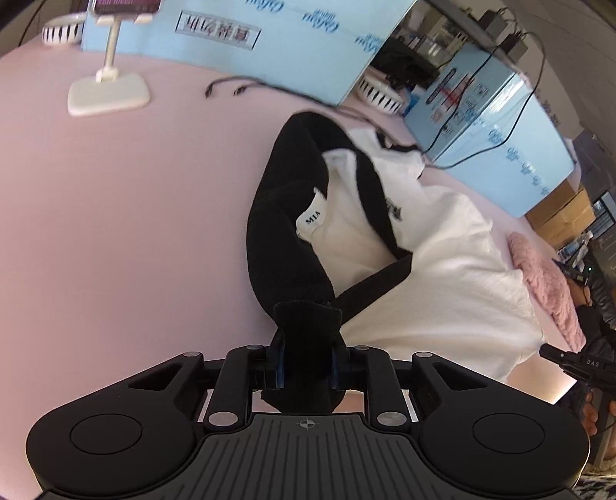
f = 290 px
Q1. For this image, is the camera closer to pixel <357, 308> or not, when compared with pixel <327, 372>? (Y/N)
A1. N.

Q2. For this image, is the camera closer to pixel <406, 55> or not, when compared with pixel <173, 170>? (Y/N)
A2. N.

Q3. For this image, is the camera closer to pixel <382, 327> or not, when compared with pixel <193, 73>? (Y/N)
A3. Y.

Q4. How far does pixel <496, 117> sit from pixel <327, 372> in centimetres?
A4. 58.0

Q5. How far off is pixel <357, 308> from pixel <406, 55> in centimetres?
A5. 180.0

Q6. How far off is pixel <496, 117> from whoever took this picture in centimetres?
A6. 42.0

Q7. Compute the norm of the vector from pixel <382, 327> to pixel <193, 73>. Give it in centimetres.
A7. 40.8

